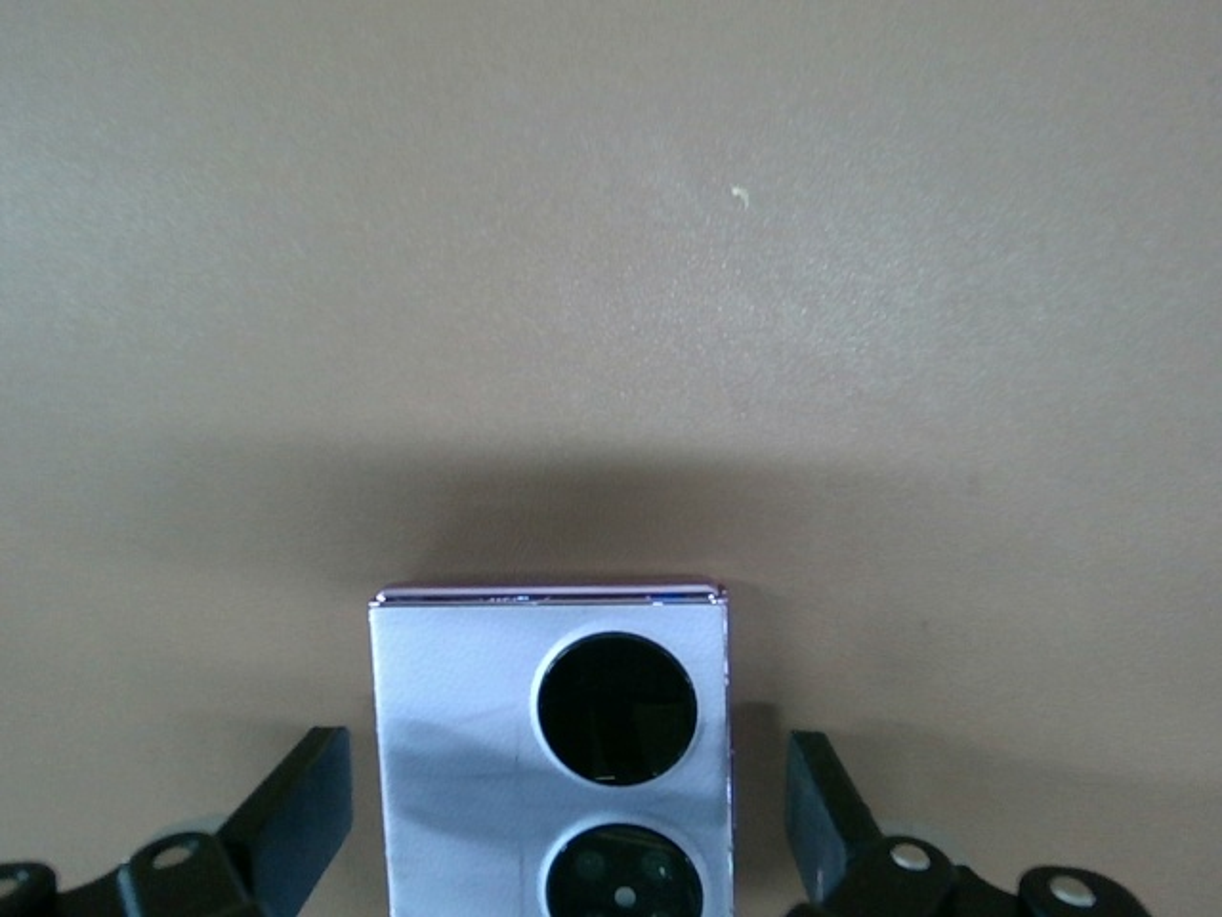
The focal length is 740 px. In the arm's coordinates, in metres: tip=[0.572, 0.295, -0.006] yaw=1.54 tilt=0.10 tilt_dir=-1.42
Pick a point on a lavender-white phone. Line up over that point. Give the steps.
Lavender-white phone: pixel (468, 755)
Spot straight below the gripper: (570, 746)
Gap right in the picture ≈ -0.018 m
Gap up in the picture ≈ 0.004 m
Picture right, in the arm's axes = (cos(yaw), sin(yaw)) = (cos(1.54), sin(1.54)) = (0.031, 1.000)
Picture up, in the arm's axes = (-sin(yaw), cos(yaw)) = (-1.000, 0.031)
Move = gap right × picture right + gap up × picture up = -0.018 × (0.031, 1.000) + 0.004 × (-1.000, 0.031) = (-0.005, -0.018) m
New position = tip + move = (0.572, 0.295) + (-0.005, -0.018) = (0.567, 0.277) m
Distance to move = √((-0.005)² + (-0.018)²) = 0.019 m
Lined up before moving (within 0.02 m)? 0.019 < 0.02, so yes
